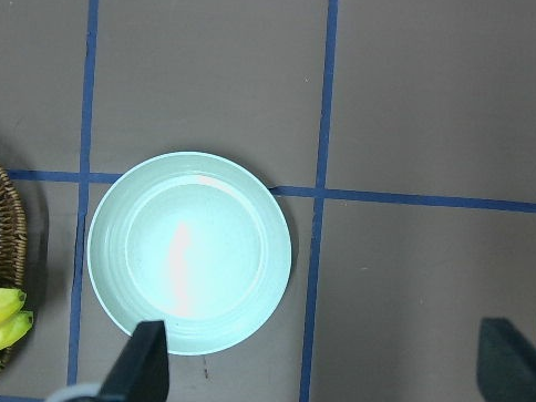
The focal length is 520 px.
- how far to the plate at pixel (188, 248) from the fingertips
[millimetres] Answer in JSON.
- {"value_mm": 379}
